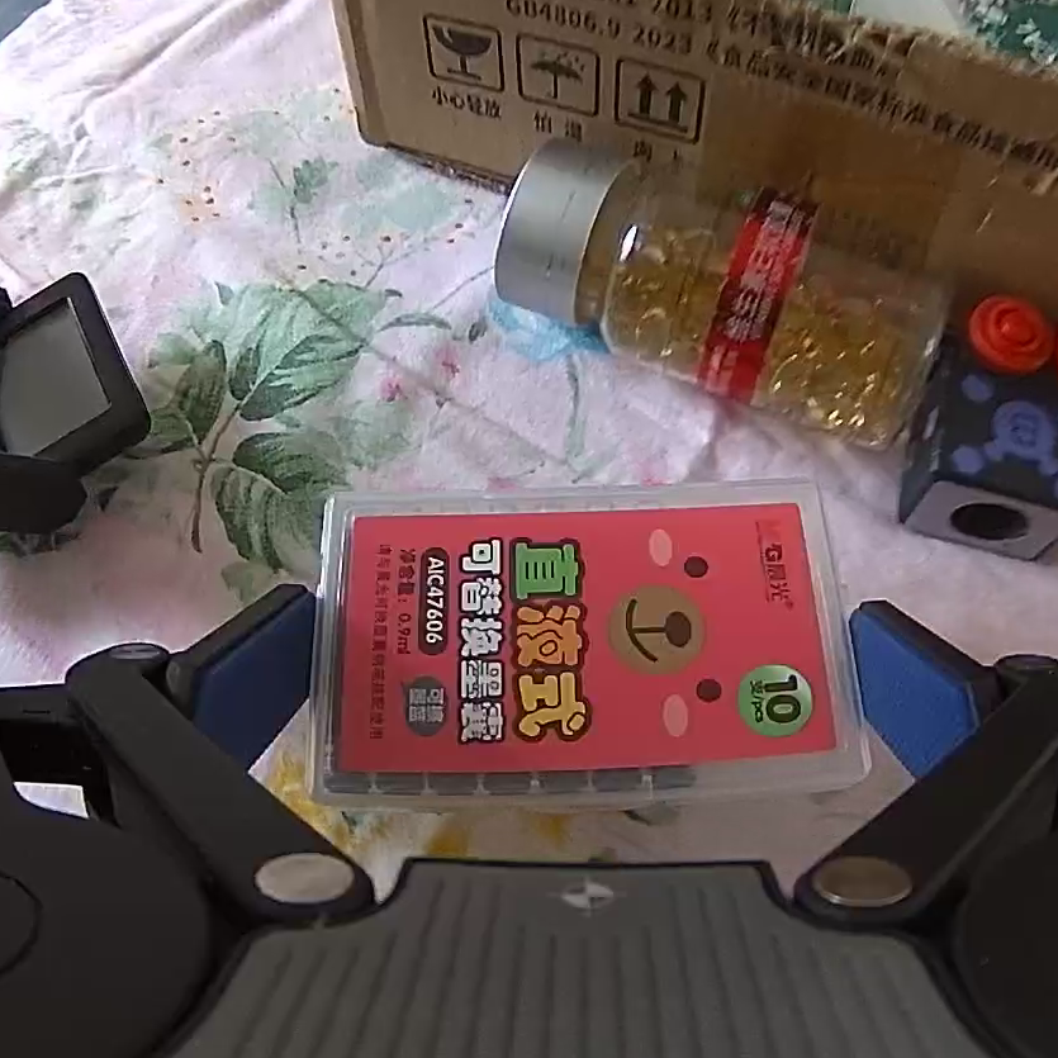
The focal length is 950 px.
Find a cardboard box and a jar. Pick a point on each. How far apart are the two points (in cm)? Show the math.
Cardboard box: at (1001, 172), depth ≈ 17.7 cm
Jar: at (727, 293), depth ≈ 18.0 cm
Gap in the image plane ≈ 6.3 cm
Depth gap = 18.0 − 17.7 = 0.3 cm
Straight-line distance = √(gap in the image plane² + depth gap²) = √(6.3² + 0.3²) = 6.3 cm
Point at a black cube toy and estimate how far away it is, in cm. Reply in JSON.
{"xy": [1030, 425], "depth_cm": 17.8}
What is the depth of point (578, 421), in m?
0.208
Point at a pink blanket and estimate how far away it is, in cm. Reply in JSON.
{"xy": [164, 138], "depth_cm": 25.3}
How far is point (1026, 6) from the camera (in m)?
0.208
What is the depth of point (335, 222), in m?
0.239
